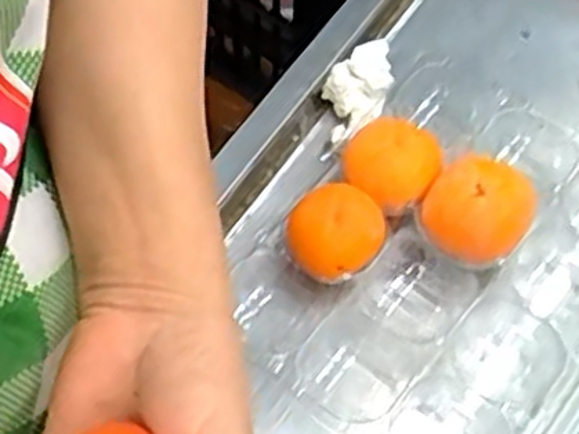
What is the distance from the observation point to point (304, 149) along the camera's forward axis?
524 millimetres

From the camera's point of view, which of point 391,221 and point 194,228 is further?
point 391,221

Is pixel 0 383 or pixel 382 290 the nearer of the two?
pixel 0 383

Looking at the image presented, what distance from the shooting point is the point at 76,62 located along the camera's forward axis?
0.997ft

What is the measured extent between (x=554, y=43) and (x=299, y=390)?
0.290m

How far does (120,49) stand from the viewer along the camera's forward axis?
0.988 ft

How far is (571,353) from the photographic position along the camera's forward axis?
1.421ft

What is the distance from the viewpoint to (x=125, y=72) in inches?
11.92

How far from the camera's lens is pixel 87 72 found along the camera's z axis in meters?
0.303

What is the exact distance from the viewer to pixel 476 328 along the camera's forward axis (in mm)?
461

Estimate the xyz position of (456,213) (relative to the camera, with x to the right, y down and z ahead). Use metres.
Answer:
(0.085, -0.002, 0.448)

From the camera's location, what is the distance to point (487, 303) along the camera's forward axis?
455mm

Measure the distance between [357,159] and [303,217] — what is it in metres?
0.048

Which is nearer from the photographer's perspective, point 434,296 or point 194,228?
point 194,228

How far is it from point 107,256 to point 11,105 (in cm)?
7.6

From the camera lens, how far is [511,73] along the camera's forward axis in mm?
523

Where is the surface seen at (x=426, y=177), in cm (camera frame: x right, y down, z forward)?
(7.1, -2.0, 45.6)

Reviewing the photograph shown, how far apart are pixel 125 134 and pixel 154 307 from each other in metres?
0.062

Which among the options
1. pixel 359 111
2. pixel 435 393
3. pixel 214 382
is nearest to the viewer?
pixel 214 382

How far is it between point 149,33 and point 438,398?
239 millimetres

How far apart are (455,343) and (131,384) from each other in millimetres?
220

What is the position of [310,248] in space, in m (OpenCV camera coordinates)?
(0.010, 0.016, 0.450)

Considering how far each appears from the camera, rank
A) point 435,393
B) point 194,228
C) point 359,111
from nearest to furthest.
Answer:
point 194,228
point 435,393
point 359,111
